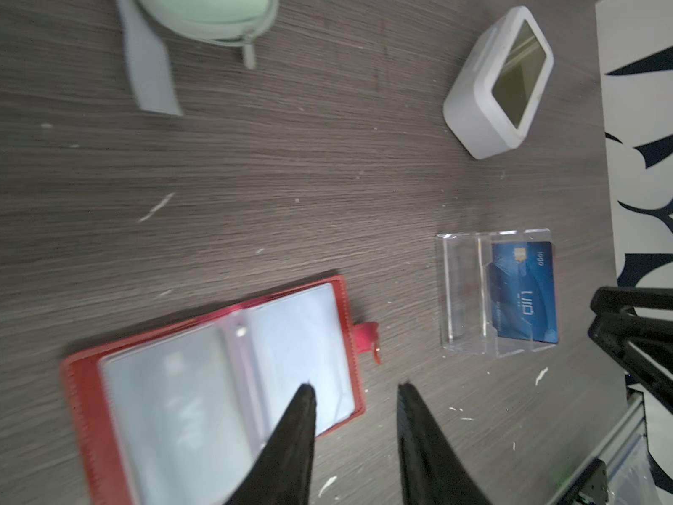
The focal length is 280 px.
How far forward must the end effector still travel before its fingertips draw even with the white rounded screen-faced box near (471, 110) (centimetres)? Digits only.
Answer:
22
What move in the plane perpendicular to the gripper's axis makes the tool tip face the white rounded screen-faced box near (471, 110) head-on (centimetres)?
Answer:
11 to the right, 8 up
